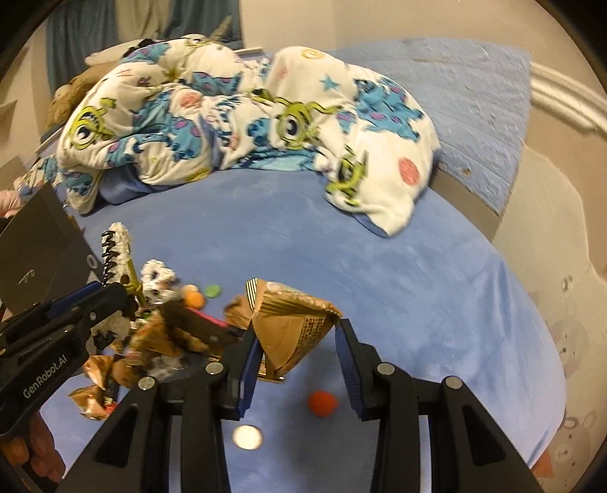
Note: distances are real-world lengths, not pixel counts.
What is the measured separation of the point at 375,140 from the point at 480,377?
1.347ft

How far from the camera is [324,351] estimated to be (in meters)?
0.23

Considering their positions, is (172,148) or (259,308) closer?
(259,308)

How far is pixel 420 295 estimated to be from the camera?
0.823ft

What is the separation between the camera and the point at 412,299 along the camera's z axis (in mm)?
250

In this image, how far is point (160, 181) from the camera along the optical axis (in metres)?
0.57

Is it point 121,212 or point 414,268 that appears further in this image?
point 121,212

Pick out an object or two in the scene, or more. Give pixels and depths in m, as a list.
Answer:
- orange ball [195,299]: 0.276 m
- green disc [213,291]: 0.296 m
- brown snack packet [292,325]: 0.101 m
- fuzzy stick [119,242]: 0.182 m
- orange pompom [323,403]: 0.183 m
- coin [247,437]: 0.166 m

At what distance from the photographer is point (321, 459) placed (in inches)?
5.83

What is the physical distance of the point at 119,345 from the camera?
0.23m

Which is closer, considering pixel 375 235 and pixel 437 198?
pixel 375 235

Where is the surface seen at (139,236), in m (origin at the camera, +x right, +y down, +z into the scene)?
(-0.358, -0.056, 0.432)

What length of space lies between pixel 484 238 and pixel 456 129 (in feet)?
1.04

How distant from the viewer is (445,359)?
0.627 ft

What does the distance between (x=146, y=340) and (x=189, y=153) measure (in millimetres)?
540

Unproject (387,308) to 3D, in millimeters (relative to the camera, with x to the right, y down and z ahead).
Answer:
(99, 54, 247)

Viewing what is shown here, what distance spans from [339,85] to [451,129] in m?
0.32

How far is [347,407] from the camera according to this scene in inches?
7.13
